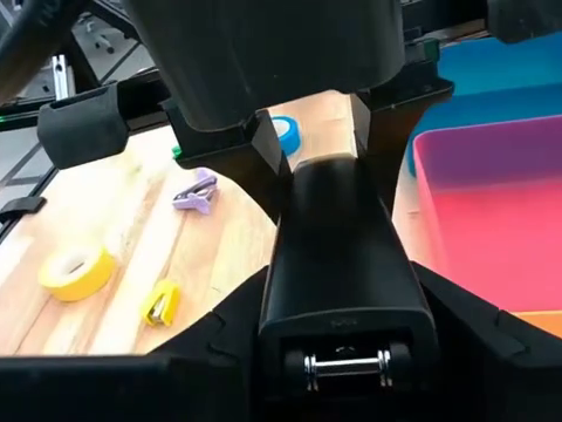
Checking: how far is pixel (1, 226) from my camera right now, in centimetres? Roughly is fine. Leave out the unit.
53

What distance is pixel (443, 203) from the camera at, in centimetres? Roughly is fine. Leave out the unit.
35

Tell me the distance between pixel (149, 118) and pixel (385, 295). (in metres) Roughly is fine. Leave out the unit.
0.10

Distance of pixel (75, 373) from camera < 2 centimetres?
no

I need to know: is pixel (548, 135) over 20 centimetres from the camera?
yes

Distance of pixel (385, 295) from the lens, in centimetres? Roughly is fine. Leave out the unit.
7

